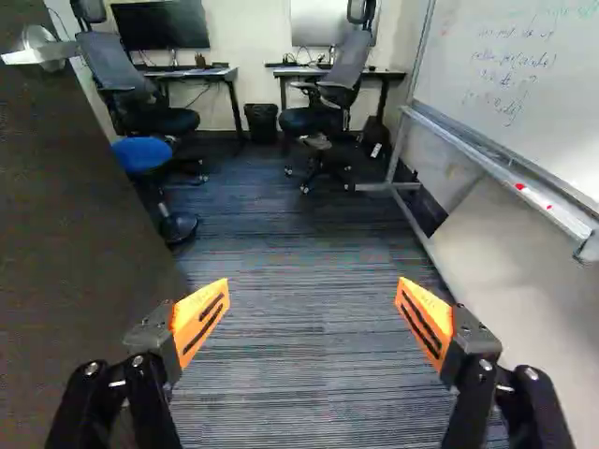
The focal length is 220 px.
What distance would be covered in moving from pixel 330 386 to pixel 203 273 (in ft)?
2.80

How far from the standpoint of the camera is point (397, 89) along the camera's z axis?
2.27 m

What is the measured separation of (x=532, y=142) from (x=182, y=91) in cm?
309.7

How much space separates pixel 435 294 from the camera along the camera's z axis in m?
1.15

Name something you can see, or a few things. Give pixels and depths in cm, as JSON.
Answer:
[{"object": "floor", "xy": [299, 280], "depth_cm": 120.8}]

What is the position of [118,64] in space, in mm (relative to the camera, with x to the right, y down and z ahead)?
(-1368, -1216, 1573)

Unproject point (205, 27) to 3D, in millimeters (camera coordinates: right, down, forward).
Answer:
(-952, -1904, 2044)

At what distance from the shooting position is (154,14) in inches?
75.55

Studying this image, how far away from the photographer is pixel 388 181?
5.821 feet

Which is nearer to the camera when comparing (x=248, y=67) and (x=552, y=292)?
(x=552, y=292)

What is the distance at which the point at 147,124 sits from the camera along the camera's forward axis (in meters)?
1.58

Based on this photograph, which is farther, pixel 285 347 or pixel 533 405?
pixel 285 347

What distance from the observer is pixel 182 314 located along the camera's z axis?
132 mm

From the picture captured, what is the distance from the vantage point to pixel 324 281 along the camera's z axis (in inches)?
47.38

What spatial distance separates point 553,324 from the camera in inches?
27.73

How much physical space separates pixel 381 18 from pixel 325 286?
2.67 metres

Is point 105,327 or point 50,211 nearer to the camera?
point 50,211

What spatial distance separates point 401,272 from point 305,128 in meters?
1.18
